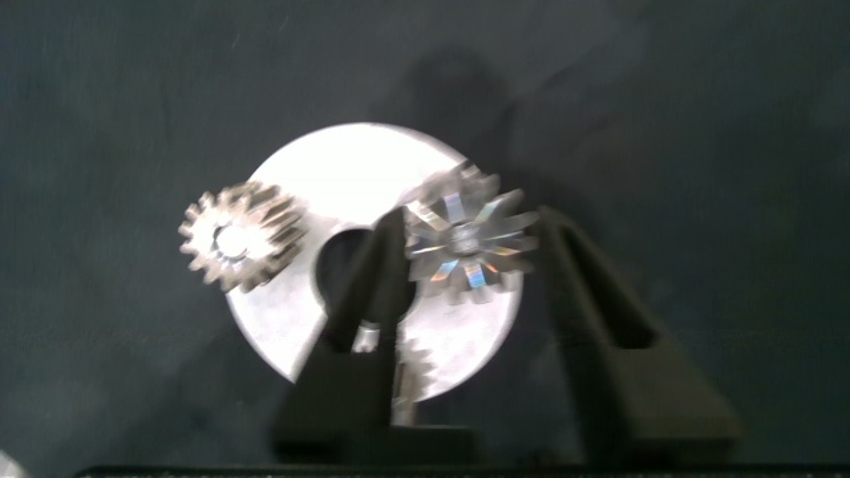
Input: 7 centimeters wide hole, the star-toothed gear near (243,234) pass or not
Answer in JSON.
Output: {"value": true}
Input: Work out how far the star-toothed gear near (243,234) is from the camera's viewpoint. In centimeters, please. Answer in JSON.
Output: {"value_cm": 17.3}
